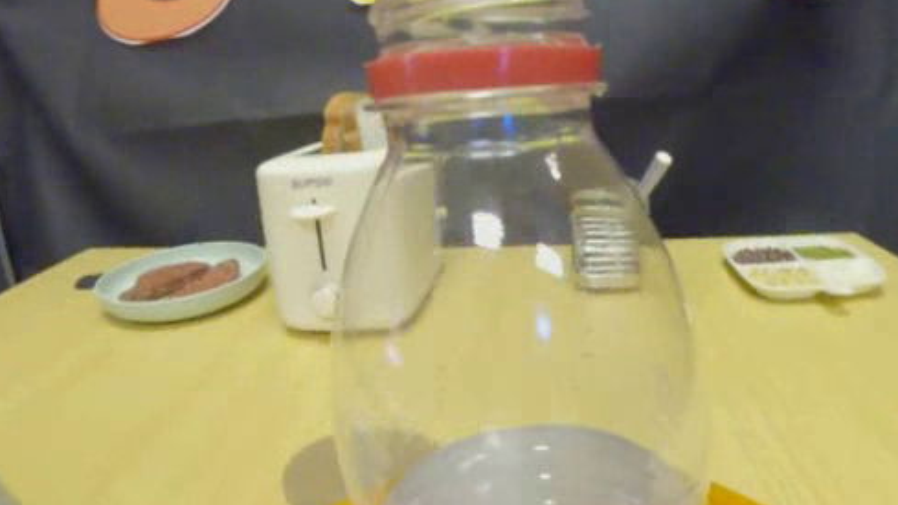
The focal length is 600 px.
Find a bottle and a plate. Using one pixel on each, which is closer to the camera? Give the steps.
Bottle: at (516, 443), depth ≈ 8.3 cm
Plate: at (803, 263), depth ≈ 58.8 cm
Compare the depths: 8.3 < 58.8
Closer to the camera: bottle
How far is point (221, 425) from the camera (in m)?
0.37
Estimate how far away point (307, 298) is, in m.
0.49
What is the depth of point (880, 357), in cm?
42.1
